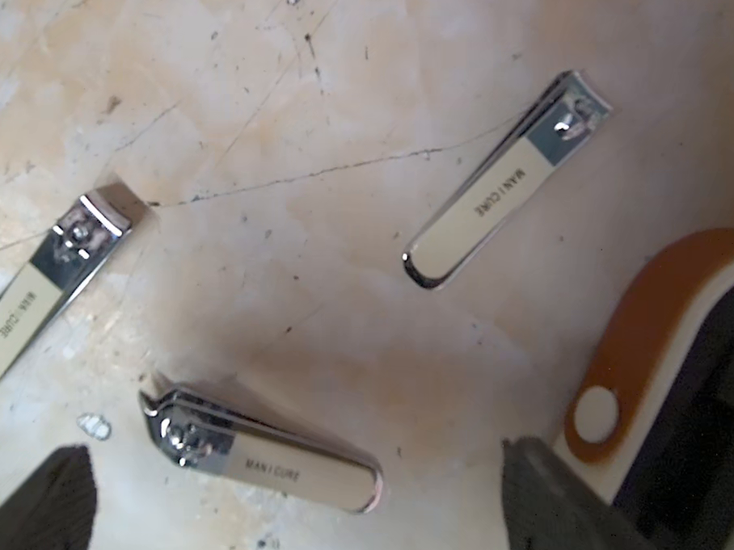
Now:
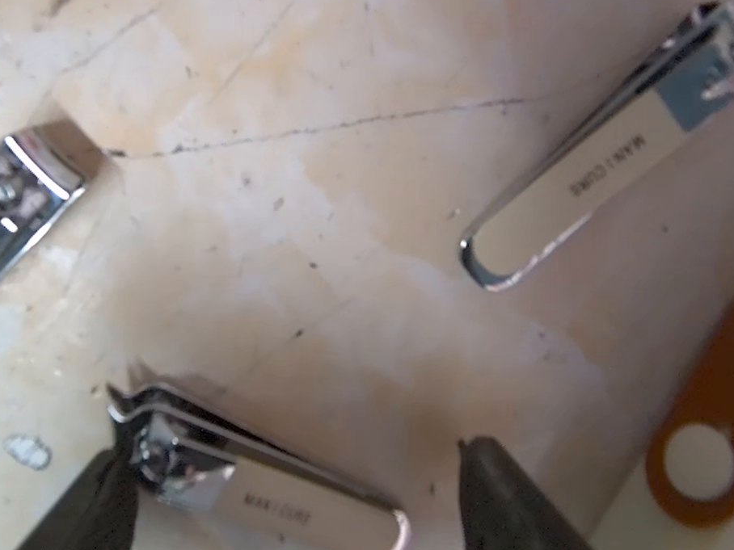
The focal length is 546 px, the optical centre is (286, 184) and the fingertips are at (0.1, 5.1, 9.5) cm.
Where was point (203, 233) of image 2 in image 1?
[215, 258]
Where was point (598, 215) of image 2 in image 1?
[500, 229]
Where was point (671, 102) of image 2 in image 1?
[538, 144]
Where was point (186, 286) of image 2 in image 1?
[204, 297]
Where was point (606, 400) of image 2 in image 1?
[532, 375]
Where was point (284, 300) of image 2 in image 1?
[276, 305]
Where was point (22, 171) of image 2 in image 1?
[91, 218]
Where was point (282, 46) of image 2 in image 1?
[265, 123]
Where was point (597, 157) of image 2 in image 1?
[492, 187]
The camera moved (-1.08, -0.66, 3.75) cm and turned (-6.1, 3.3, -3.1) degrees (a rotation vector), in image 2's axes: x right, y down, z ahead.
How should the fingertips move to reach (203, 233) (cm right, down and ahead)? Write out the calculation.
In image 1: (215, 258)
Lens distortion: small, but non-square pixels can throw off triangulation
Estimated depth ≈ 9.4 cm
Right of the camera = (x - centre x) · depth / focal length = (203 - 286) · 9.4 / 546 = -1.4 cm
Down from the camera = (y - centre y) · depth / focal length = (233 - 184) · 9.4 / 546 = 0.8 cm
From the fingertips = (right, down, depth) - fingertips = (-1.4, 0.8, 9.4) - (0.1, 5.1, 9.5) = (-1.5, -4.3, -0.1) cm
Between the fingers? no
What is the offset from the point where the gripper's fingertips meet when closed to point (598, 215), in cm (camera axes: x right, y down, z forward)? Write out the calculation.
In image 1: (500, 229)
Lens distortion: small
With the camera's turn undone = (500, 229) rotated by (6.1, -3.3, 3.1) degrees = (463, 181)
Shift in x = 463 - 598 = -135 px
Pixels from centre = 463 - 286 = 177 px
Depth = (focal length · move right - pixels from centre · move ahead) / shift = (546 · (-1.08) - 177 · 3.75) / (-135) = (-589.68 - 663.75) / (-135) = -1253.43 / (-135) = 9.3 cm
Right of the camera = (x - centre x) · depth / focal length = (598 - 286) · 9.3 / 546 = 5.3 cm
Down from the camera = (y - centre y) · depth / focal length = (215 - 184) · 9.3 / 546 = 0.5 cm
From the fingertips = (right, down, depth) - fingertips = (5.3, 0.5, 9.3) - (0.1, 5.1, 9.5) = (5.2, -4.6, -0.2) cm
Between the fingers? no
